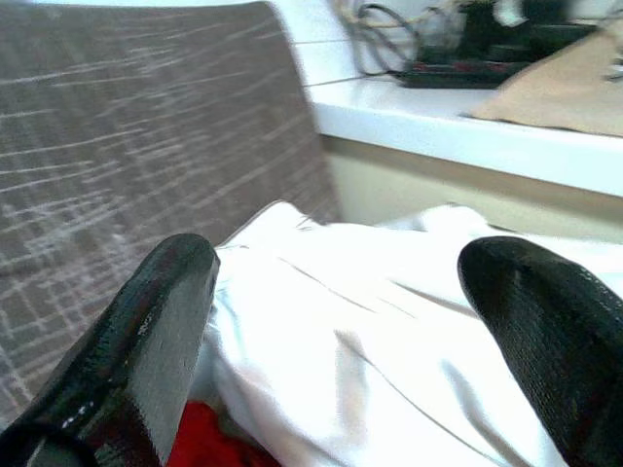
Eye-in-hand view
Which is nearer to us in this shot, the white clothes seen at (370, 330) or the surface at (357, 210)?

The white clothes seen at (370, 330).

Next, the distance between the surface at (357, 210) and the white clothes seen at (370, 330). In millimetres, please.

251 mm.

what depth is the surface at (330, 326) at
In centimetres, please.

21.8 cm.

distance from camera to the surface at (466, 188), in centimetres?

35.7 cm.

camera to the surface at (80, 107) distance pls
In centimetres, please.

26.8 cm.

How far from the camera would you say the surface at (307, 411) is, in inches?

7.8 in.

